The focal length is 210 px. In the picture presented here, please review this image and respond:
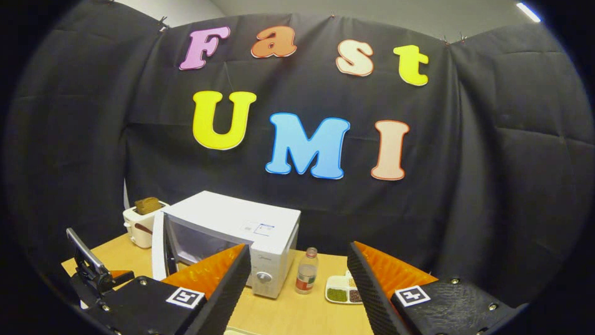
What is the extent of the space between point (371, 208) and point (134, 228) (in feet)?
3.384

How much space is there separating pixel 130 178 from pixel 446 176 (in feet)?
5.501

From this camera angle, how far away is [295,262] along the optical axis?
2.435ft

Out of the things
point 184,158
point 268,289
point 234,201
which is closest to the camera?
point 268,289

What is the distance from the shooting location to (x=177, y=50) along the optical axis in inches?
32.70

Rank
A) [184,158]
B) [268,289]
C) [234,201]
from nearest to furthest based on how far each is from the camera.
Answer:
[268,289], [234,201], [184,158]

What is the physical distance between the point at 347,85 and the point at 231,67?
23.22 inches

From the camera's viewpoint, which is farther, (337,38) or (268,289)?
(337,38)

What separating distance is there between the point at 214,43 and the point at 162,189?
0.958 metres

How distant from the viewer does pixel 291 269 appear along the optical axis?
27.13 inches

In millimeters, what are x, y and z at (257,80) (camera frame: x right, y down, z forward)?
(-195, -475, 864)

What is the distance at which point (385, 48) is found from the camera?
0.784 meters

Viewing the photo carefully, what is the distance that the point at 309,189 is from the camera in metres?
0.916

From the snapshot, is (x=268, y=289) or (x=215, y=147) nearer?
(x=268, y=289)

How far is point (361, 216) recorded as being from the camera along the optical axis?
895 mm

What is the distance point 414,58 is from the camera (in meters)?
0.771

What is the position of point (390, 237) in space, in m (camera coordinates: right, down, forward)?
(0.471, 0.403, 0.877)

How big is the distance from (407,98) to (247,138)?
80.5cm

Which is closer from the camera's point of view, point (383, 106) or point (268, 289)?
point (268, 289)

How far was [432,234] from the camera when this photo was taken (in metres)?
0.827

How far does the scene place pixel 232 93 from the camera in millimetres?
879

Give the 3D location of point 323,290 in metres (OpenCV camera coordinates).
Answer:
(0.088, 0.485, 0.570)

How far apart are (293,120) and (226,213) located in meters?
0.536
